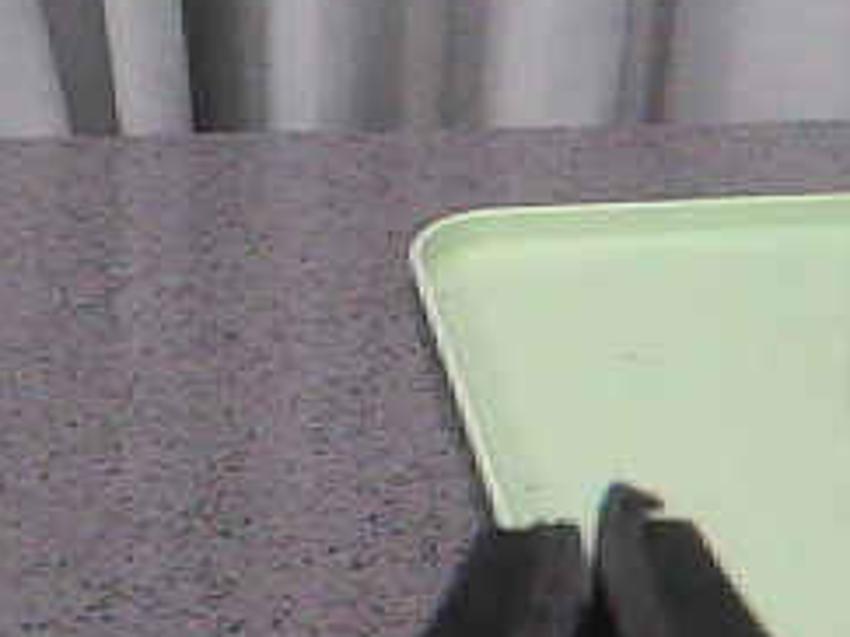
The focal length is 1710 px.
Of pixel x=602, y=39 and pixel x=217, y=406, pixel x=602, y=39 is higher.
